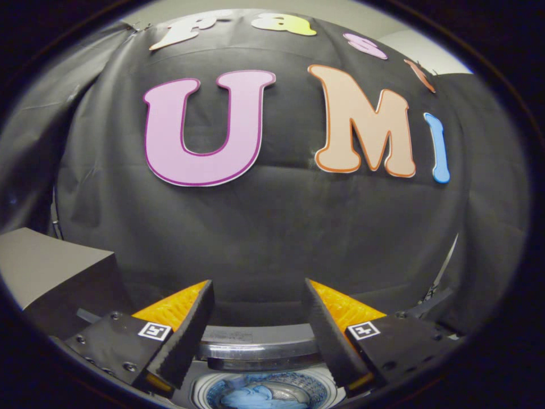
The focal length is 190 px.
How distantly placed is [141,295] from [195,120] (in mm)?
560

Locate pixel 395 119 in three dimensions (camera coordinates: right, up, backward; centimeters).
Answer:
(32.2, 25.7, -35.4)

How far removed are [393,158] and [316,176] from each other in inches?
8.59

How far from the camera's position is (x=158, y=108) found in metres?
0.314

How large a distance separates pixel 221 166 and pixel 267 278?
0.300 meters

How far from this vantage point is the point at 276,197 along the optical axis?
1.218 feet

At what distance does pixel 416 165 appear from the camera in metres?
0.389

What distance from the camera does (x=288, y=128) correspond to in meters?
0.349

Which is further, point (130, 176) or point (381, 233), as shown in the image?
point (381, 233)

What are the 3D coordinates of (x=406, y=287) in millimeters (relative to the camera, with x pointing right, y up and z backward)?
(473, -319, -453)

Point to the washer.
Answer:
(259,346)

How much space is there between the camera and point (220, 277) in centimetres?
39.0

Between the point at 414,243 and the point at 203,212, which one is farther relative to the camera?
the point at 414,243

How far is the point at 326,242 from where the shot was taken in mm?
396

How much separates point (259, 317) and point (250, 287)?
124 mm

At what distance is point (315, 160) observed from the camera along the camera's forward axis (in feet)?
1.188

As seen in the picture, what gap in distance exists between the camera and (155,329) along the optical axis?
54 mm
